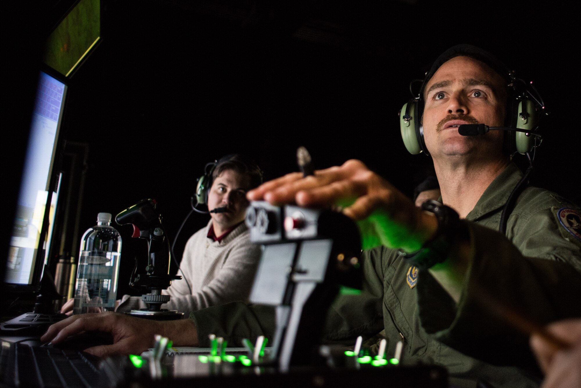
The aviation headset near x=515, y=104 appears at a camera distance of 1.11 meters.
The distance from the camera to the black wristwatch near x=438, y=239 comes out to 0.67 meters.
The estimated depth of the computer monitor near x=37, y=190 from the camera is 1.04 meters.
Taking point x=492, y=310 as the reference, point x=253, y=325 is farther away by 0.32 meters.
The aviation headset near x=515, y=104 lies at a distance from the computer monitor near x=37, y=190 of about 0.85 meters.
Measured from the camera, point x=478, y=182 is 1.10 meters away.
